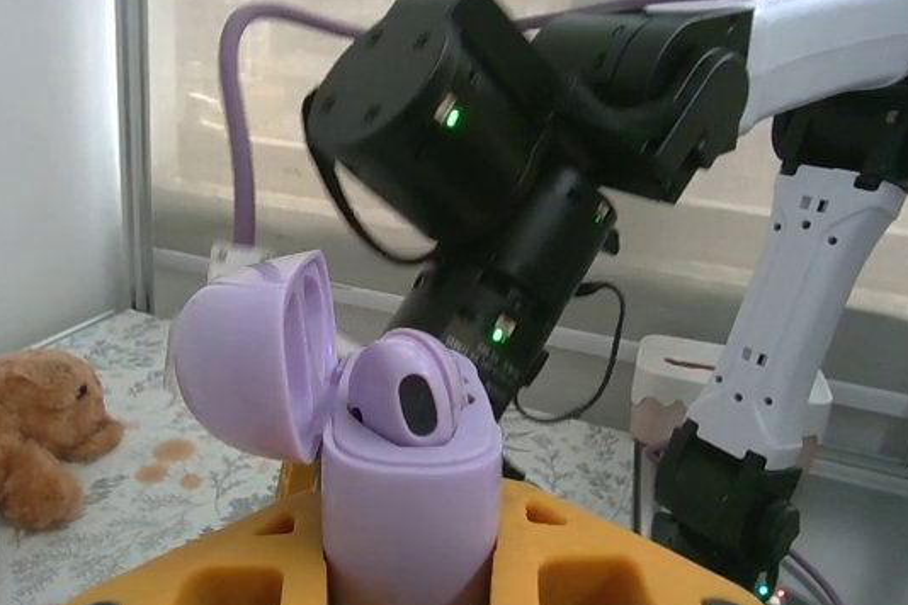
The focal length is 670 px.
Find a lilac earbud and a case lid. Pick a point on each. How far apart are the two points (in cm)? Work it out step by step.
Lilac earbud: at (407, 395), depth ≈ 7.1 cm
Case lid: at (255, 335), depth ≈ 7.1 cm
Offset across the image ≈ 1.7 cm
Depth offset = 7.1 − 7.1 = 0.0 cm
Straight-line distance = √(offset across the image² + depth offset²) = √(1.7² + 0.0²) = 1.7 cm
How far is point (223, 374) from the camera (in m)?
0.072
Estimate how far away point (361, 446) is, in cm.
7.0
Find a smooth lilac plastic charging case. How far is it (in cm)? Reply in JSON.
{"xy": [410, 507], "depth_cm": 6.7}
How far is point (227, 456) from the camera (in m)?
0.648
